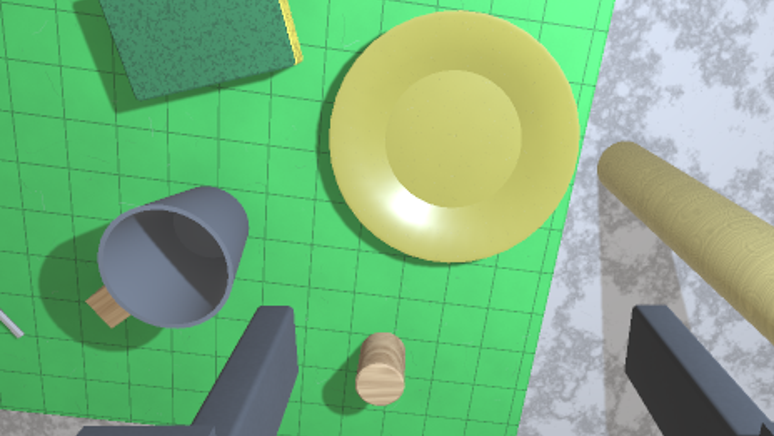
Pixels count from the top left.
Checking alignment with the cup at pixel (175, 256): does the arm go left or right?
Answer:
left
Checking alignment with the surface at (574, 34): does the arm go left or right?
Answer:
right
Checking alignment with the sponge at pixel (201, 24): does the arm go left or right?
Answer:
left
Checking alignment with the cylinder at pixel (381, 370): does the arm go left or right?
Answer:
left
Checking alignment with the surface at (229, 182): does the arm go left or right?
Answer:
left
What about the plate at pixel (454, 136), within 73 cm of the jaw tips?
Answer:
yes
